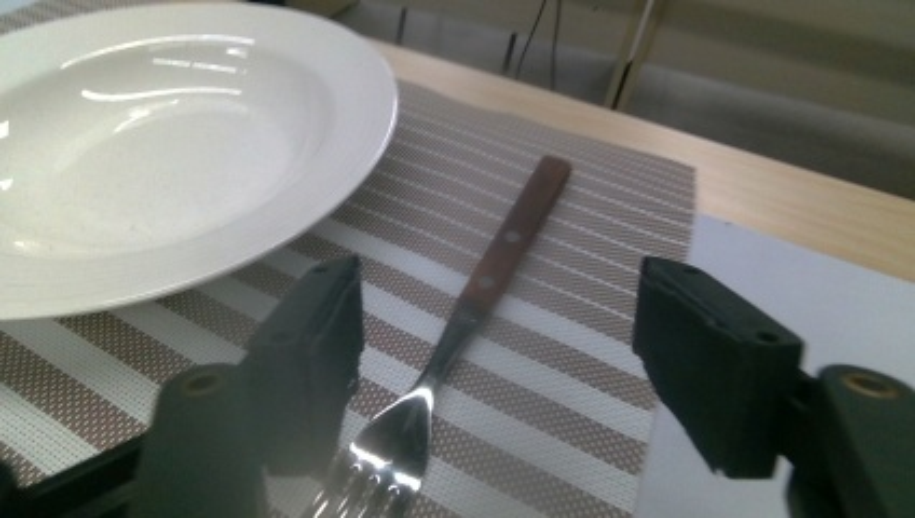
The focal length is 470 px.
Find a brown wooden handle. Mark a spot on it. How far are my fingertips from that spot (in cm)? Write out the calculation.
Where the fingertips would meet: pixel (493, 285), depth ≈ 11.2 cm
Brown wooden handle: pixel (490, 277), depth ≈ 18.5 cm
Ahead = object depth − fingertip depth = 18.5 − 11.2 = 7.3 cm
Right of the fingertips ≈ 0.5 cm
Down from the fingertips ≈ 0.1 cm
Distance = √(ahead² + right² + down²) = √(7.3² + 0.5² + 0.1²) = 7.3 cm
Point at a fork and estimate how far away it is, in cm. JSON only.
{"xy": [376, 471], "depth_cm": 13.8}
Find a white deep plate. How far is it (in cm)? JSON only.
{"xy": [199, 115], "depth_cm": 24.0}
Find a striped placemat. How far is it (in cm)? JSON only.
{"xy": [547, 396], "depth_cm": 15.6}
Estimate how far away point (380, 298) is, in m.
0.178
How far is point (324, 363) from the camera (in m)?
0.076
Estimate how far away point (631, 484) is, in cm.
13.9
